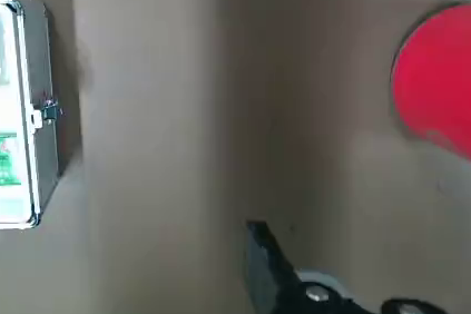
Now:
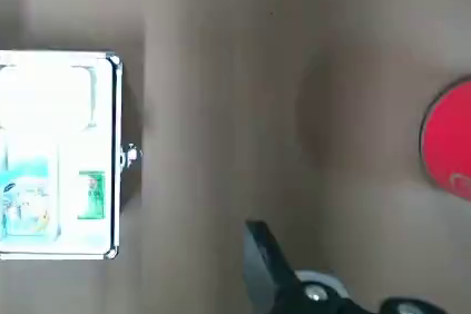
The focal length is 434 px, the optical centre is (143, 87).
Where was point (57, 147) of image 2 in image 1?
out of view
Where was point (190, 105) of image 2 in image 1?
[128, 55]
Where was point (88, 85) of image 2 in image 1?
out of view
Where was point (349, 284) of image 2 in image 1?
[314, 243]
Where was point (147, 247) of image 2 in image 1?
[92, 210]
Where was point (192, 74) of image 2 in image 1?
[128, 19]
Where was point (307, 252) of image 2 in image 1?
[267, 211]
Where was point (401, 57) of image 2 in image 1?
out of view
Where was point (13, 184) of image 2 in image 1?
out of view
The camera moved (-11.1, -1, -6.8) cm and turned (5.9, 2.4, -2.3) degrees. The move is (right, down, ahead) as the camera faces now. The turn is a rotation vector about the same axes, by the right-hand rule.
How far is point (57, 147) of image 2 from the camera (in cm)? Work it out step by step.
In image 1: out of view, so can't triangulate
Depth ≈ 53.7 cm
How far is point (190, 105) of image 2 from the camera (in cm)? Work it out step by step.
In image 1: (128, 55)
Lens distortion: small
Without the rotation = (128, 55) rotated by (-5.9, -2.4, 2.3) degrees = (110, 99)
Shift in x = 110 - 190 = -80 px
Pixels from centre = 110 - 143 = -33 px
Depth = (focal length × move right - pixels from centre × move ahead) / shift = (434 × (-11.1) - (-33) × (-6.8)) / (-80) = (-4817.4 - 224.4) / (-80) = -5041.8 / (-80) = 63.0 cm
